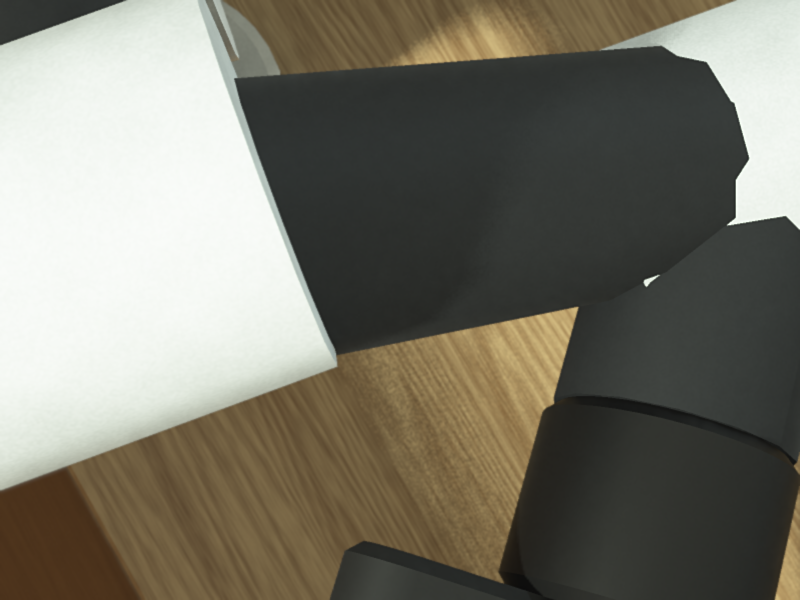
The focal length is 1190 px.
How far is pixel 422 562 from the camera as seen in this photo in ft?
0.779

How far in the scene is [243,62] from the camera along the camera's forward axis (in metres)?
0.416

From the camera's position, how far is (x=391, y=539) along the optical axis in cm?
43.7

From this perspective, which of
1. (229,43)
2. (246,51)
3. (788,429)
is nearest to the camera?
(788,429)

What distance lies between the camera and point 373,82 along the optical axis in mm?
223

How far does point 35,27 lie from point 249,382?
7.5 centimetres

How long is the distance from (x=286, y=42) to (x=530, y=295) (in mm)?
247

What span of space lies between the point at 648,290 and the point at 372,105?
76 mm

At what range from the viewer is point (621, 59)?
9.94 inches

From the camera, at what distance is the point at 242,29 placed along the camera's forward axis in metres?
0.417

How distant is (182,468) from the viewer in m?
0.439

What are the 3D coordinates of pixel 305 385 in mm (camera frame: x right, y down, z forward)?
(-35, 32, 442)

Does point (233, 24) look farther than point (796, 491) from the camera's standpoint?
Yes

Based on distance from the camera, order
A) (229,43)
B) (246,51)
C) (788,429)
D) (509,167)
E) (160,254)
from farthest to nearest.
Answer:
(246,51) > (229,43) > (788,429) > (509,167) > (160,254)

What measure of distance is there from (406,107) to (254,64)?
0.687 ft

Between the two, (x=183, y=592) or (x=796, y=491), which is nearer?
(x=796, y=491)

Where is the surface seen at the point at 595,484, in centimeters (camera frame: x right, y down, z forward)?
(4.0, 3.8, 24.2)

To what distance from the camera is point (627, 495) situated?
0.782ft

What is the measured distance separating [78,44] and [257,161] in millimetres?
33

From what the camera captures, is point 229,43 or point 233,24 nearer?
point 229,43

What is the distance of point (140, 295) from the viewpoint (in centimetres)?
17.9

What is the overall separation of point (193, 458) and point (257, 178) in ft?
0.919

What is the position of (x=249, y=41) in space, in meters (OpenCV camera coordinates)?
(-0.053, -0.091, 0.417)
